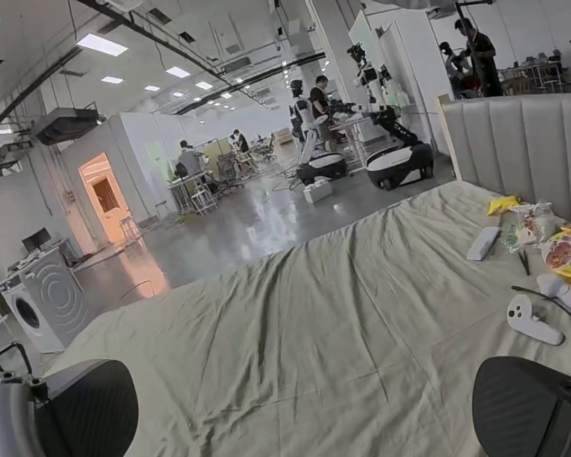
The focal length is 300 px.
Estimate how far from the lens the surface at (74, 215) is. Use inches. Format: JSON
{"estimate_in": 259.3}
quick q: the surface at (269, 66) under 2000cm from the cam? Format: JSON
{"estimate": true}
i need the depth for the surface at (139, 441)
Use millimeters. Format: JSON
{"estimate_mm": 521}
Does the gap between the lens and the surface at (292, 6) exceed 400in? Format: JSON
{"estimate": false}
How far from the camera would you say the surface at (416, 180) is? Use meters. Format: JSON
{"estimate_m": 2.830}
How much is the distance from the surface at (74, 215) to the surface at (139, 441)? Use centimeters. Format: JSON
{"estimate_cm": 798.5}
